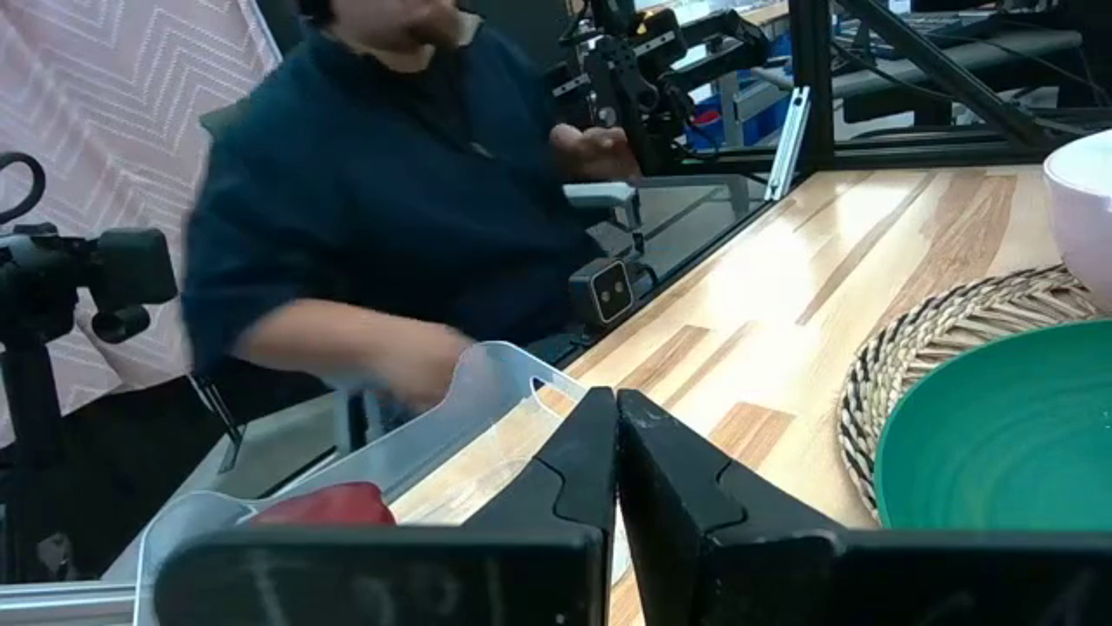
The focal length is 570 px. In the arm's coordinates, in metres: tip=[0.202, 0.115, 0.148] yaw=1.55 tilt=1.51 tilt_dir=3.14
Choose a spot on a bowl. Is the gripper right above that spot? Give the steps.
Bowl: at (1079, 164)
Spot straight below the gripper: below the image
Gap right in the image ≈ 0.303 m
Gap up in the image ≈ 0.266 m
Image right, in the arm's axes = (cos(yaw), sin(yaw)) = (cos(1.55), sin(1.55)) = (0.021, 1.000)
Image up, in the arm's axes = (-sin(yaw), cos(yaw)) = (-1.000, 0.021)
Move = gap right × image right + gap up × image up = 0.303 × (0.021, 1.000) + 0.266 × (-1.000, 0.021) = (-0.260, 0.309) m
Goal = tip + move = (0.202, 0.115) + (-0.260, 0.309) = (-0.058, 0.424) m
Distance to move = √((-0.260)² + 0.309²) = 0.404 m
Lined up (within 0.02 m)? 0.404 ≥ 0.02, so no
